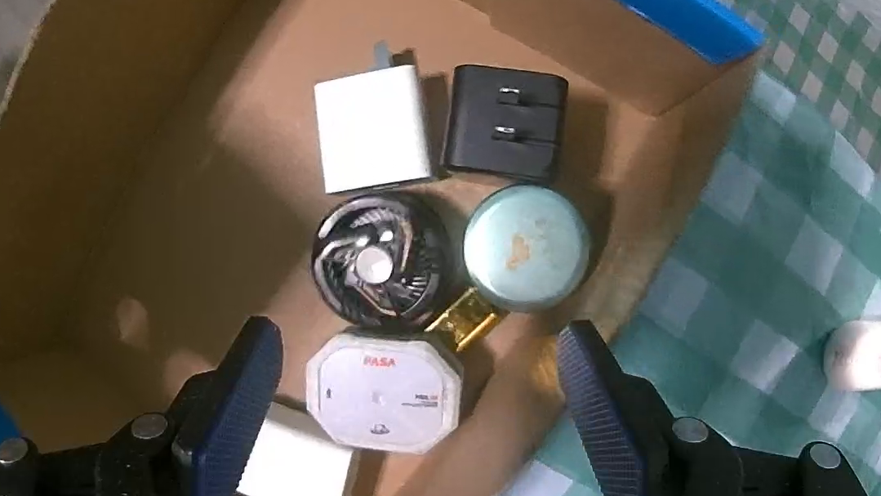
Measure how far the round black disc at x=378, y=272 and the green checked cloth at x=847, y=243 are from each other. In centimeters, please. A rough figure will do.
distance from the round black disc at x=378, y=272 to the green checked cloth at x=847, y=243 is roughly 25 centimeters
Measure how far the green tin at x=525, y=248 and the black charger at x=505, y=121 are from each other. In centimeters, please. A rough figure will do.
distance from the green tin at x=525, y=248 to the black charger at x=505, y=121 is roughly 4 centimeters
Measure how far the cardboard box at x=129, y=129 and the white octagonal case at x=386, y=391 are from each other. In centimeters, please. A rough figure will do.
distance from the cardboard box at x=129, y=129 to the white octagonal case at x=386, y=391 is roughly 18 centimeters
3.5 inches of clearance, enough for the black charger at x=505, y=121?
yes
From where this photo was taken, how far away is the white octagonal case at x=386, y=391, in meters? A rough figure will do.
Measured from the camera, the white octagonal case at x=386, y=391 is 0.20 meters away.
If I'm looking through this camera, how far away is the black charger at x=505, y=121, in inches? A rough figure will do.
The black charger at x=505, y=121 lies at roughly 7 inches from the camera.
